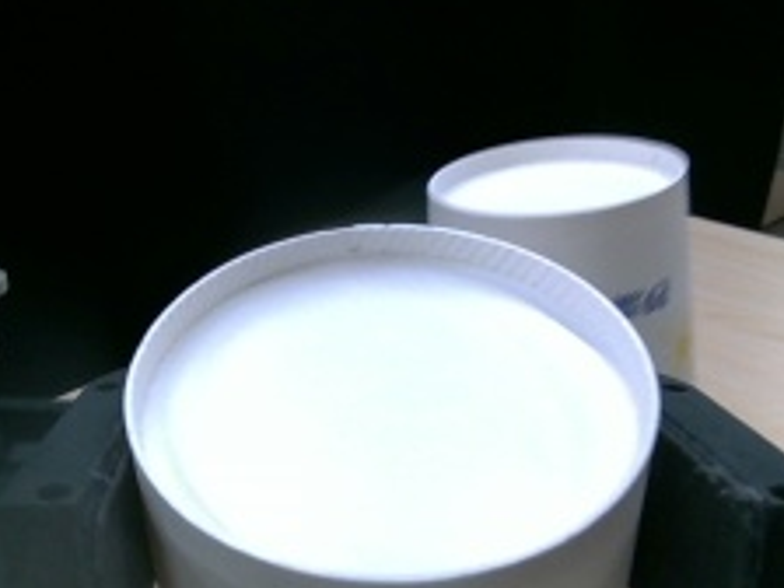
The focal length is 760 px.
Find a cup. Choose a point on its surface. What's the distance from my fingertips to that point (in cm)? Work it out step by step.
Where the fingertips would meet: at (374, 414), depth ≈ 11.2 cm
Cup: at (393, 393), depth ≈ 8.5 cm
Ahead = object depth − fingertip depth = 8.5 − 11.2 = -2.7 cm
Right of the fingertips ≈ 0.0 cm
Down from the fingertips ≈ -0.4 cm
Straight-line distance = √(ahead² + right² + down²) = √((-2.7)² + 0.0² + (-0.4)²) = 2.7 cm
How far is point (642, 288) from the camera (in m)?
0.148
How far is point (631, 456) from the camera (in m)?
0.076
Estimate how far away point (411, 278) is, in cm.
10.0
